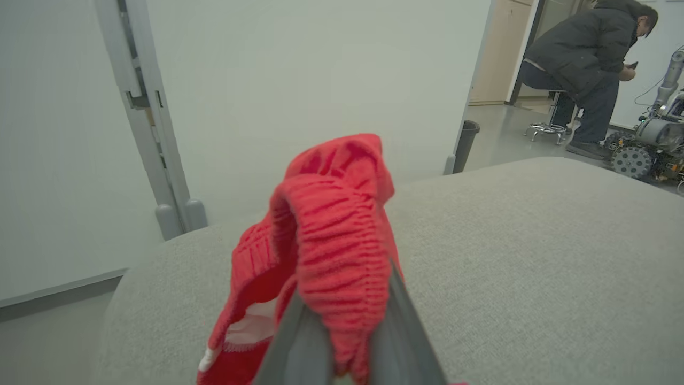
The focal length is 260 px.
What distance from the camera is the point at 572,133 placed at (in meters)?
2.112

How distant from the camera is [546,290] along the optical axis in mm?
287

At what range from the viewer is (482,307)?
0.866ft

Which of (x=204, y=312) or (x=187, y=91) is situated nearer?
(x=204, y=312)

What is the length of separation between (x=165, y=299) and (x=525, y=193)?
1.900ft

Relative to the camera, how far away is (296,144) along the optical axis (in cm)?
72.8

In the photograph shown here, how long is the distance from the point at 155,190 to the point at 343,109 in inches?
20.55

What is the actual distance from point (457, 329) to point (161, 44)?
67.3 cm

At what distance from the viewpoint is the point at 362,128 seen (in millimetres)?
804

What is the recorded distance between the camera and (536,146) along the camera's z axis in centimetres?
216.0

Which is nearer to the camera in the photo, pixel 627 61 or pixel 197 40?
pixel 197 40

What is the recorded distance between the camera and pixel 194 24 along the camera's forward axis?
20.08 inches

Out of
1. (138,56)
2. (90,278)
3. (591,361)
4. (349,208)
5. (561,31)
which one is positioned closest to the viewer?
(349,208)

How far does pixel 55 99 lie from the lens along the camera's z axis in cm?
45.9

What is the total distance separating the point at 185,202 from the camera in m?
0.654

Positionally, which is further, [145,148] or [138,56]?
[145,148]

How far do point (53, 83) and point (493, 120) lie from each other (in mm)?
3331

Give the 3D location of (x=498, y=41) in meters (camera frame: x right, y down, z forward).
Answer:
(1.862, -1.779, 3.031)

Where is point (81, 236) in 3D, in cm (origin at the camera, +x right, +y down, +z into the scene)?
(-59.4, 10.2, 57.6)

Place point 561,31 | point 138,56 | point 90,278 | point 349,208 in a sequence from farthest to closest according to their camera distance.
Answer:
point 561,31 > point 90,278 > point 138,56 > point 349,208

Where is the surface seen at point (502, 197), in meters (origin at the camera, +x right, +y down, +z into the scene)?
(0.290, 0.009, 0.466)

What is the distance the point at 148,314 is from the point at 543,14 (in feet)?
15.669

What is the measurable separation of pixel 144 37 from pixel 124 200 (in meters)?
0.354
